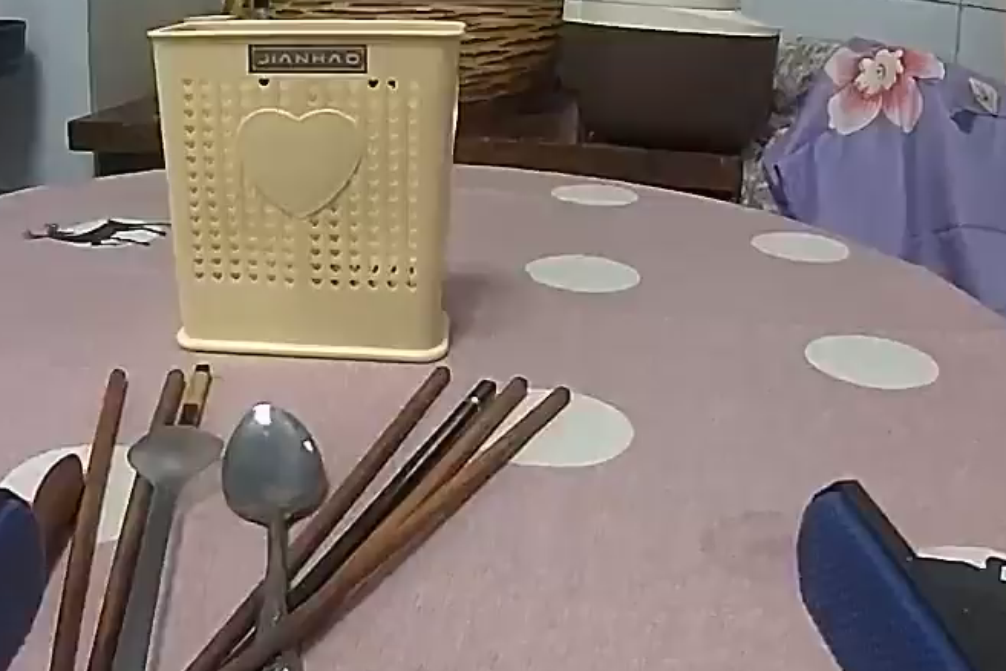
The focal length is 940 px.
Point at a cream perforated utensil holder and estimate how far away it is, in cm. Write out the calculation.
Position in the image: (310, 130)
Endpoints: (298, 354), (307, 19)
Span in the image = √((307 − 298)² + (354 − 19)²) = 335 px
Real span ≈ 15.9 cm
Depth = focal length × real span ÷ span in the image = 940 × 15.9 ÷ 335 = 44.6 cm
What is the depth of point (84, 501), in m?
0.307
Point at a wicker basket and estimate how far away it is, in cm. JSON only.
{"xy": [513, 26], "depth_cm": 105.2}
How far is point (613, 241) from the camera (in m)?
0.635
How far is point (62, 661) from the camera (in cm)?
23.4
